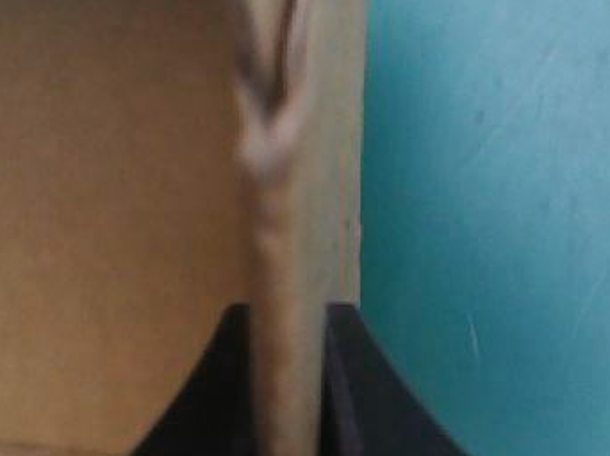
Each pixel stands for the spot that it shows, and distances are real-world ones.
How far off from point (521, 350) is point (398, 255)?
0.124ft

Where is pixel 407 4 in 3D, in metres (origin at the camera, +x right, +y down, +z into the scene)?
(0.027, -0.059, 0.228)

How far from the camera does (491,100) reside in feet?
0.740

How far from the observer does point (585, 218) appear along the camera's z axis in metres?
0.222

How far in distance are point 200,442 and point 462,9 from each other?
0.167 metres

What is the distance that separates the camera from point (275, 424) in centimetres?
9.8

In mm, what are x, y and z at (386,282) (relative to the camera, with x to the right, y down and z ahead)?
(21, 14, 232)

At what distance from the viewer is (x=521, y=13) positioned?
22.3 centimetres

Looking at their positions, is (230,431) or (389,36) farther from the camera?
(389,36)

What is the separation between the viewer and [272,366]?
102mm

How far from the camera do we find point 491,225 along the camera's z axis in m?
0.227

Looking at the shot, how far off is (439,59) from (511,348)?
0.247 ft

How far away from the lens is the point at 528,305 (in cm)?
22.6

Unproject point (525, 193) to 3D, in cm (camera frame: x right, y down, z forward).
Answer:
(5.6, -0.9, 22.5)

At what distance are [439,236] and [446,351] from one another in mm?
29

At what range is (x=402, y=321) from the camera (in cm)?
23.2

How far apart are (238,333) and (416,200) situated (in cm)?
12.6

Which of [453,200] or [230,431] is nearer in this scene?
[230,431]

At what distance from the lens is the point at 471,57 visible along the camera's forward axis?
0.741 ft
